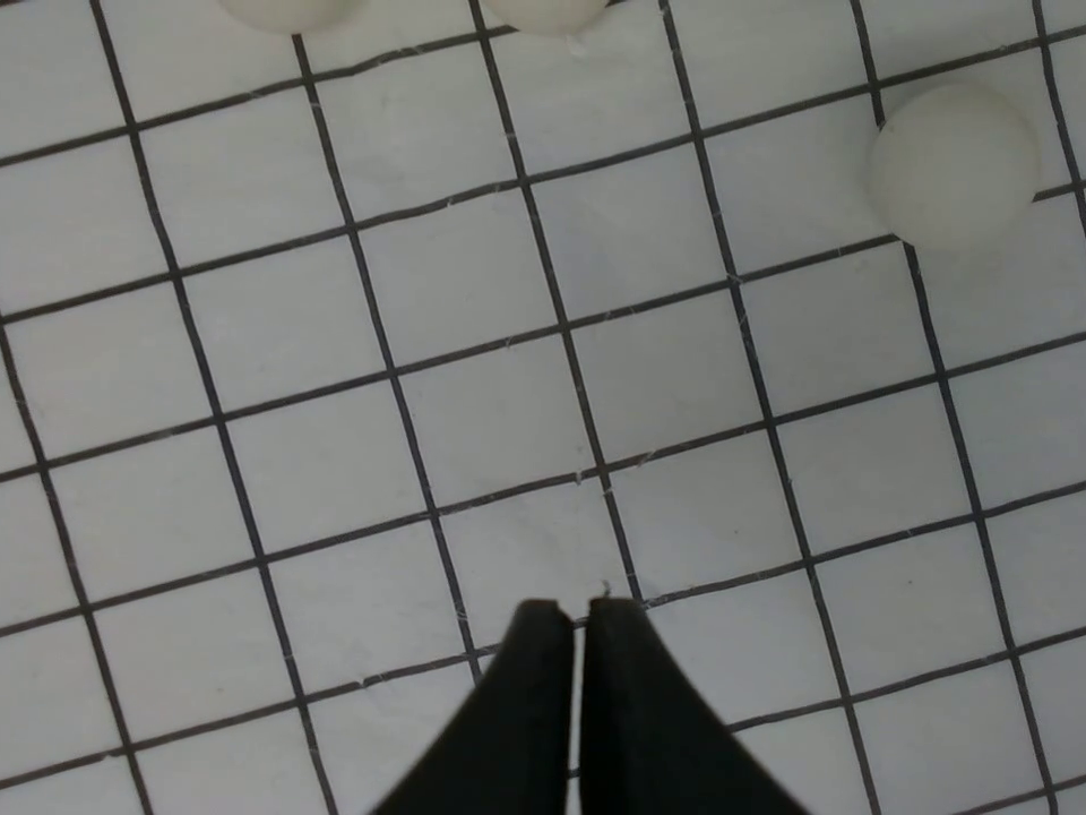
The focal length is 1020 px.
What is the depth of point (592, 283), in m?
0.273
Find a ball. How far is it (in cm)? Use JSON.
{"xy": [957, 148], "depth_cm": 24.3}
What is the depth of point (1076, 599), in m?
0.282
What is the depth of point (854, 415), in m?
0.277
